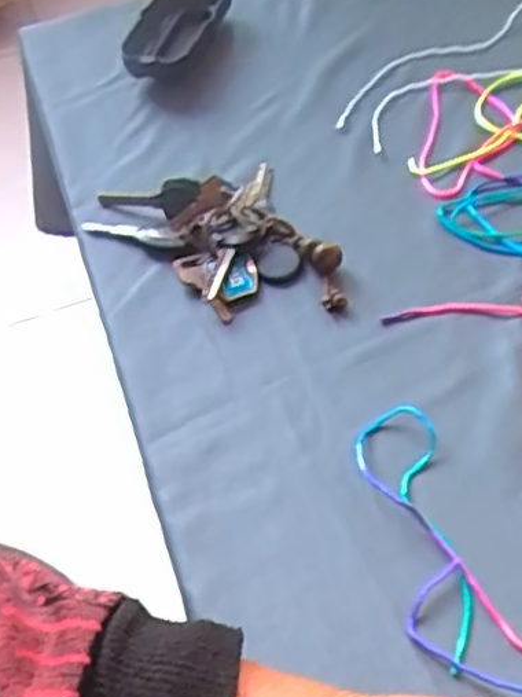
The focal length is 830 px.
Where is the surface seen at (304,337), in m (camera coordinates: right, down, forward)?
(0.025, -0.006, 0.469)

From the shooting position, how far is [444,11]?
667 mm

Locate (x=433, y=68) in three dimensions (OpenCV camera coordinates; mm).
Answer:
(127, -204, 620)

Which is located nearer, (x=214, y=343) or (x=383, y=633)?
(x=383, y=633)

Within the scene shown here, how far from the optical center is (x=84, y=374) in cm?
122.4

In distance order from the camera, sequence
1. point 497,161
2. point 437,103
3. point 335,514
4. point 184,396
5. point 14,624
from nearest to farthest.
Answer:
1. point 14,624
2. point 335,514
3. point 184,396
4. point 497,161
5. point 437,103

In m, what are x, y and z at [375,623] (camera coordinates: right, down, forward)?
(0.050, 0.121, 0.354)

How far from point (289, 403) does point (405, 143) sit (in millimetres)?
223

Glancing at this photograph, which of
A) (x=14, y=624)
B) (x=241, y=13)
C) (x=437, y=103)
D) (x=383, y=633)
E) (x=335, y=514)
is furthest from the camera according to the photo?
(x=241, y=13)

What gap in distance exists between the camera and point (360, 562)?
0.370 meters

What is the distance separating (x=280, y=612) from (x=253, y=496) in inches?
2.43

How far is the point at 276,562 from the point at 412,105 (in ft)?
1.172

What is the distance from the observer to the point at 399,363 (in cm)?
44.7

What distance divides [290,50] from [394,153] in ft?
0.531

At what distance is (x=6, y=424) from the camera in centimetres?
127.4

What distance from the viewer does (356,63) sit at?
63.8 cm

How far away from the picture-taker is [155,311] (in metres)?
0.503

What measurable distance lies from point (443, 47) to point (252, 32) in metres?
0.153

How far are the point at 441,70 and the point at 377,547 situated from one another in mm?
384

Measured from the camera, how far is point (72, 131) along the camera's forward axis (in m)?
0.636

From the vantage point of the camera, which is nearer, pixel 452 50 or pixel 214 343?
pixel 214 343

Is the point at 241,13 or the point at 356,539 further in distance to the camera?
the point at 241,13

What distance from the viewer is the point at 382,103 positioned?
23.41 inches
